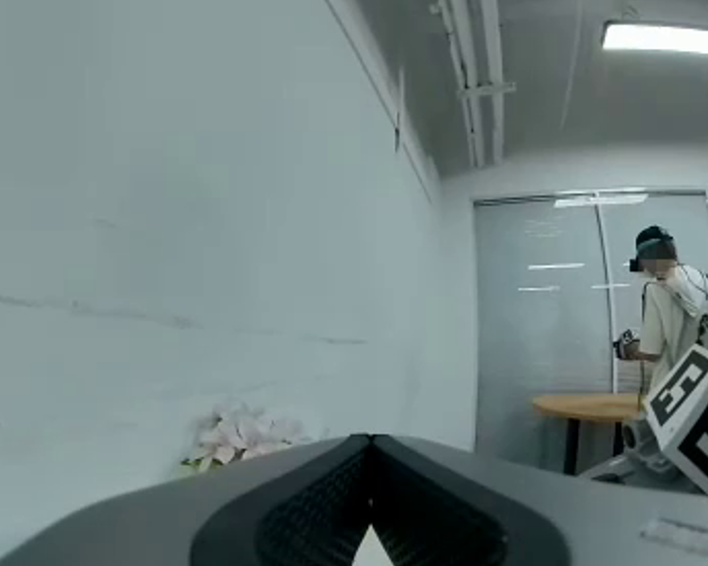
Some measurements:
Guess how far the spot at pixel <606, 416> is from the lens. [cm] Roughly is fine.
109 centimeters
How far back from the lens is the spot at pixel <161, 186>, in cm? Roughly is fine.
40 centimeters
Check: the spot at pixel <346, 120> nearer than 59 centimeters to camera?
No
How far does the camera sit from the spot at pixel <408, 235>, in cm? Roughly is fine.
157 centimeters
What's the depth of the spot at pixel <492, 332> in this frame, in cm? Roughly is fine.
227 centimeters
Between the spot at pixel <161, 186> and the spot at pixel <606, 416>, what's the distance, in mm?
1730 millimeters
